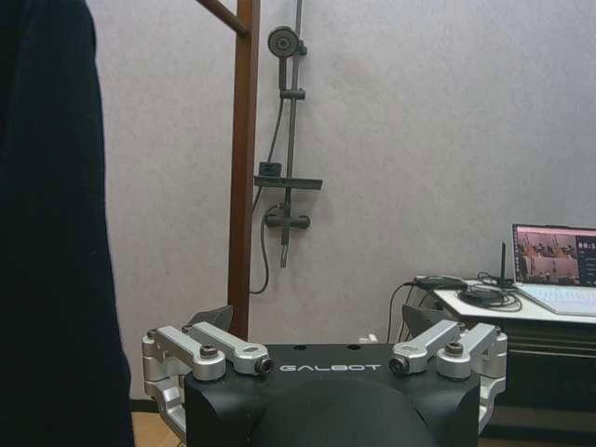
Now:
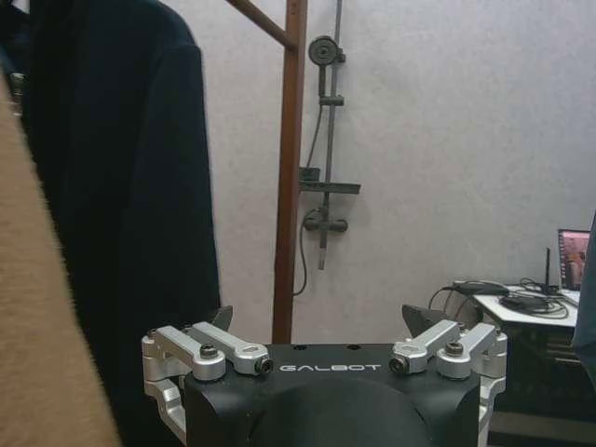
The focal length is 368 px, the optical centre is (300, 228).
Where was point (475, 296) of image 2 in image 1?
[435, 291]
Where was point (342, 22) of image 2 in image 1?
[303, 13]
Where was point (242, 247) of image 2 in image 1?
[201, 245]
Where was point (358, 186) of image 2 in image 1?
[321, 182]
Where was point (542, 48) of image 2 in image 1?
[497, 48]
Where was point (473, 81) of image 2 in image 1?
[433, 78]
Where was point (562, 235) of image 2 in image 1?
[517, 229]
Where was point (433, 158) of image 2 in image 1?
[394, 154]
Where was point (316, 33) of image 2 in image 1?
[275, 24]
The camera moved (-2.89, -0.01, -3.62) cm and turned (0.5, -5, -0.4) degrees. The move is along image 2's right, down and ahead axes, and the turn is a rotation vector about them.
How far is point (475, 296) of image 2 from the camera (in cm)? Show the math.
Same point in image 1: (435, 291)
Lens distortion: small
With the camera's turn undone = (435, 291) rotated by (-0.5, 5, 0.4) degrees = (473, 298)
Parallax in x = 473 − 475 = -2 px, too small to triangulate
Depth by eye ≈ 135.6 cm
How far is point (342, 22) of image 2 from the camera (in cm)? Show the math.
Same point in image 1: (303, 13)
Lens distortion: small
With the camera's turn undone = (303, 13) rotated by (-0.5, 5, 0.4) degrees = (337, 16)
Parallax in y = 16 − 22 = -6 px, too small to triangulate
Depth by eye ≈ 159.4 cm
